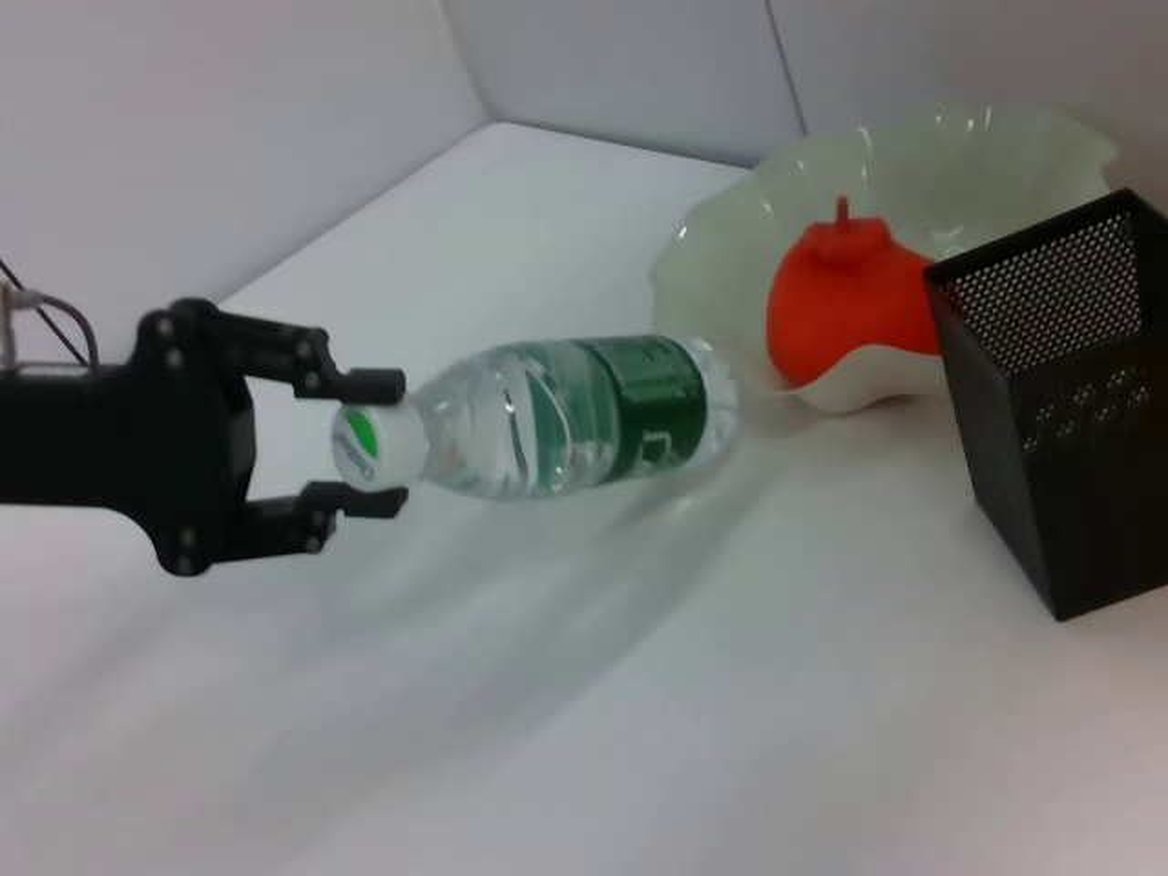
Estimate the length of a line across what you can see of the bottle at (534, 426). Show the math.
True size ≈ 6.2 cm
Edge pixels: (525, 341), (542, 497)
Size in the image = √((542 - 525)² + (497 - 341)²) = 157 px
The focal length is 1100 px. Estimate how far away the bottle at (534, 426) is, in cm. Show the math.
Distance from the camera = focal length · true size / size in the image = 1100 · 6.2 / 157 = 43.4 cm
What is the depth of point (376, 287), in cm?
82.7
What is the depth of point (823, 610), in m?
0.430
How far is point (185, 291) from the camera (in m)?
0.915
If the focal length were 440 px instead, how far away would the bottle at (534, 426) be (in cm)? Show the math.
Distance from the camera = focal length · true size / size in the image = 440 · 6.2 / 157 = 17.4 cm
